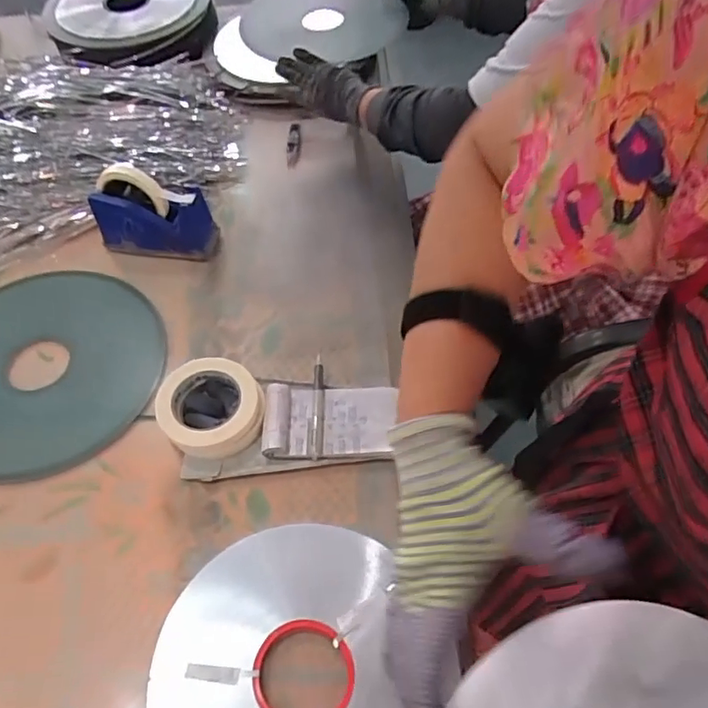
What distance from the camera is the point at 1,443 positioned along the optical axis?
62.8cm

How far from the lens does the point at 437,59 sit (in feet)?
3.82

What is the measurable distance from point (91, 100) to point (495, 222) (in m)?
0.79

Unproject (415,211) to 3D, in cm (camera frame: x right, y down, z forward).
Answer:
(11.6, -27.4, 111.9)

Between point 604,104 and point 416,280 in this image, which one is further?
point 416,280

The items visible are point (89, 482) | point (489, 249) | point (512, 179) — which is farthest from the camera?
point (89, 482)

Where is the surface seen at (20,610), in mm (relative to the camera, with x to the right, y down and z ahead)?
(-331, 255, 493)

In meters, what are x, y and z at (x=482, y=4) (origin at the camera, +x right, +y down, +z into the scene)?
(0.234, -0.642, 1.103)

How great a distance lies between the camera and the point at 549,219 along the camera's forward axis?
0.890ft

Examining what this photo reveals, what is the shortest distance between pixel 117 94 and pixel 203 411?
607 mm

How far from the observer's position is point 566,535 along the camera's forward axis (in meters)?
0.27

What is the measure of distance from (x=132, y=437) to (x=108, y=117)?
0.55 m

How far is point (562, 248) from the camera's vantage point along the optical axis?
271 millimetres

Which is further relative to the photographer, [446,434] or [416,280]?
[416,280]

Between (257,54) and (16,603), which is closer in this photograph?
(16,603)

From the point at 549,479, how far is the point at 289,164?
2.203 feet

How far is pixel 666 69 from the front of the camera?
0.709 feet

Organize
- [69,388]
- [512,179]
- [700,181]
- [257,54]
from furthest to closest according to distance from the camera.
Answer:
[257,54]
[69,388]
[512,179]
[700,181]

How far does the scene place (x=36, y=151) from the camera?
2.711 ft

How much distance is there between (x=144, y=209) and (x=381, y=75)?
0.55 m

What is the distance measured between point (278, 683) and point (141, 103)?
2.857 ft

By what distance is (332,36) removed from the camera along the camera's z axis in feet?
3.70

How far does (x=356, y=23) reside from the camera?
3.758 ft
